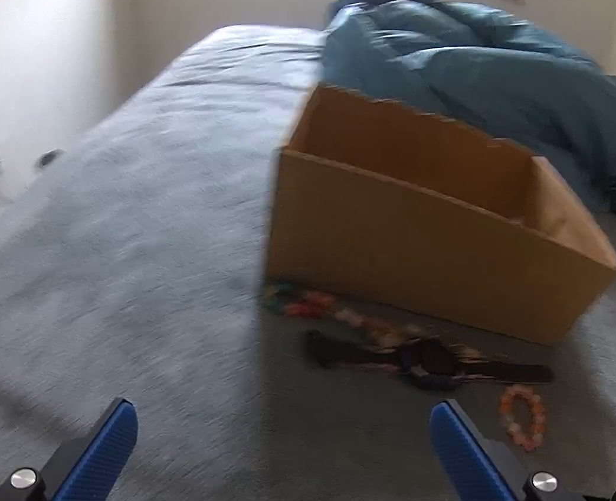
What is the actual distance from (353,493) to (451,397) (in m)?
0.11

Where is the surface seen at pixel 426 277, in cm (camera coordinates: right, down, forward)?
(9.1, 1.9, 26.8)

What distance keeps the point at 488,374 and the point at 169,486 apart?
247 mm

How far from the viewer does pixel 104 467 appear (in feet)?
0.23

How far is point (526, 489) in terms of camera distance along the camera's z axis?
0.06 meters

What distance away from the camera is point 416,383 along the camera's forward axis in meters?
0.24

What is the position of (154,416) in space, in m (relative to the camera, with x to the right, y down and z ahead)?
(-0.093, 0.099, 0.190)

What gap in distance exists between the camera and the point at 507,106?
0.53 meters

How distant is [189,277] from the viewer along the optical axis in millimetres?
282

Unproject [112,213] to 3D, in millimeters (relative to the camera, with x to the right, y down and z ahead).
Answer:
(-199, -44, 334)

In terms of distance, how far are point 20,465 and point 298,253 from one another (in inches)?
9.87

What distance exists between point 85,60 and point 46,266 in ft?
5.22

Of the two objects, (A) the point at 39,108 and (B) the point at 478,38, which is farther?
(A) the point at 39,108

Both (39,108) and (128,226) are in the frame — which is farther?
(39,108)

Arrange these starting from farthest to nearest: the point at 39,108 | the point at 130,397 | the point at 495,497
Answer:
the point at 39,108, the point at 130,397, the point at 495,497

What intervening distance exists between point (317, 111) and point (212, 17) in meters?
1.74

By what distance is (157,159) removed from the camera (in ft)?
1.40

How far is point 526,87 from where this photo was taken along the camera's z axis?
507 millimetres

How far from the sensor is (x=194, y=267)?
0.29 m

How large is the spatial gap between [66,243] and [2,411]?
17.5 cm

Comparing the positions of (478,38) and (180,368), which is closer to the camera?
(180,368)

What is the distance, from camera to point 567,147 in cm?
55.4

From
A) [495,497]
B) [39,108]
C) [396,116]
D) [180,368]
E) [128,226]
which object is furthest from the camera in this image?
[39,108]
